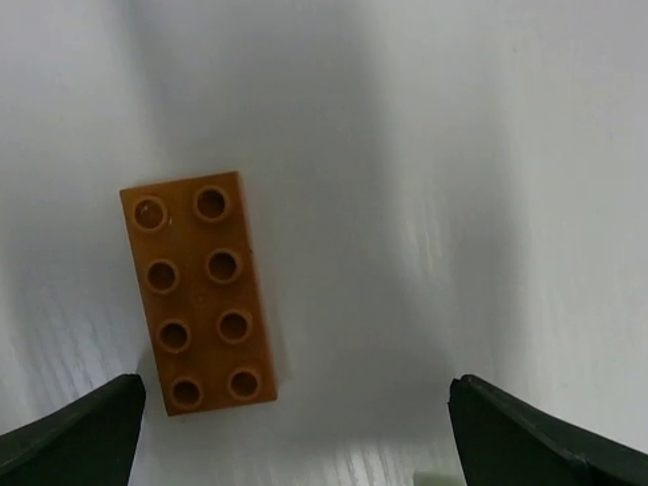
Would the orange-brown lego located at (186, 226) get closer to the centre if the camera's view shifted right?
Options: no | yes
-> no
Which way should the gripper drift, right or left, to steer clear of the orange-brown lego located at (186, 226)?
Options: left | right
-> right
